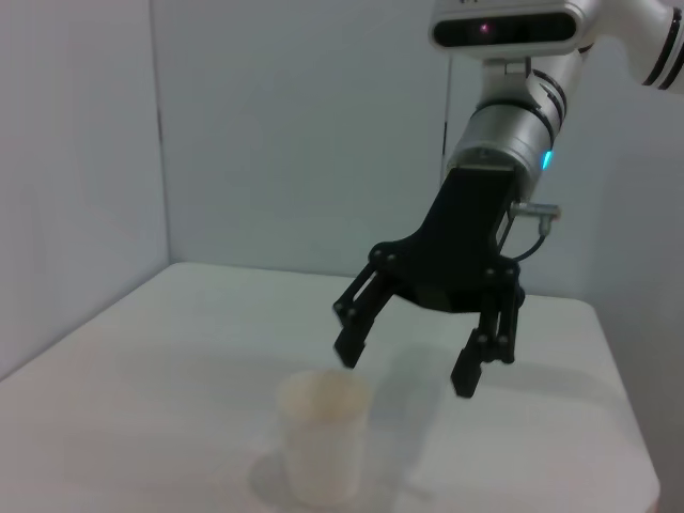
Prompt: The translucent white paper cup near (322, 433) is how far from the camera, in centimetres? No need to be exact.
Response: It's about 45 cm away.

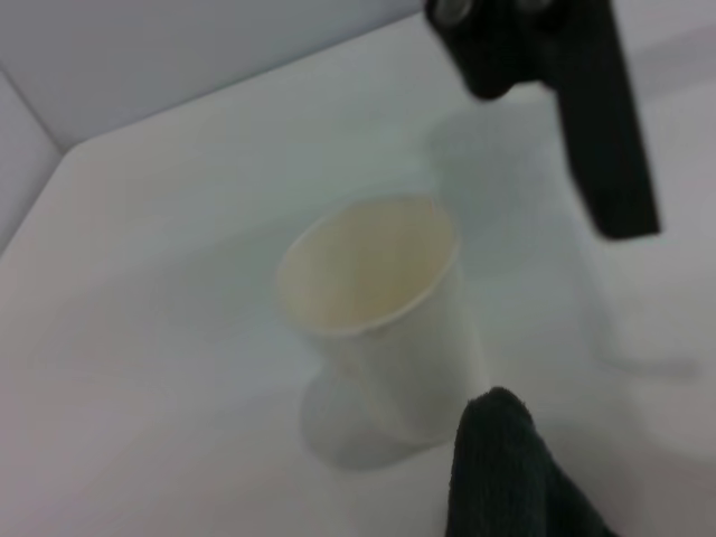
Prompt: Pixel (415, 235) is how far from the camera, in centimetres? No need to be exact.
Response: It's about 26 cm away.

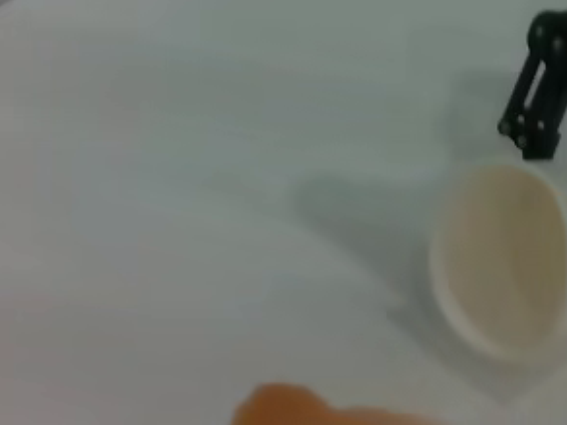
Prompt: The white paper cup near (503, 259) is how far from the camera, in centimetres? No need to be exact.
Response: It's about 46 cm away.

